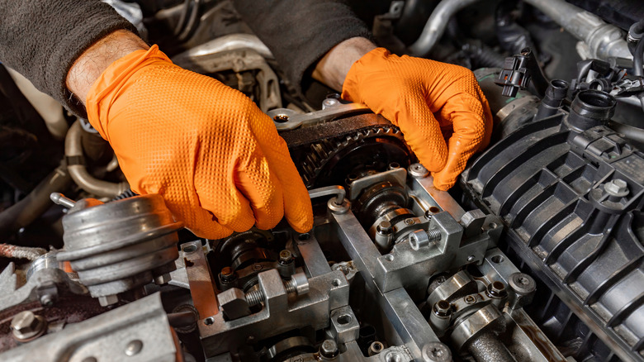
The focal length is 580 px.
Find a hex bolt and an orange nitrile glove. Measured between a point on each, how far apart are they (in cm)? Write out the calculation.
Hex bolt: pixel (289, 285), depth ~ 34.1 cm
Orange nitrile glove: pixel (197, 146), depth ~ 35.7 cm
Offset across the image ~ 10.1 cm
Depth offset = 35.7 - 34.1 = 1.6 cm
Straight-line distance = sqrt(offset across the image**2 + depth offset**2) = sqrt(10.1**2 + 1.6**2) = 10.2 cm
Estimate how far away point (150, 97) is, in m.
0.374
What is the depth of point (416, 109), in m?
0.421
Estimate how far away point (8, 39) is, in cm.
44.7
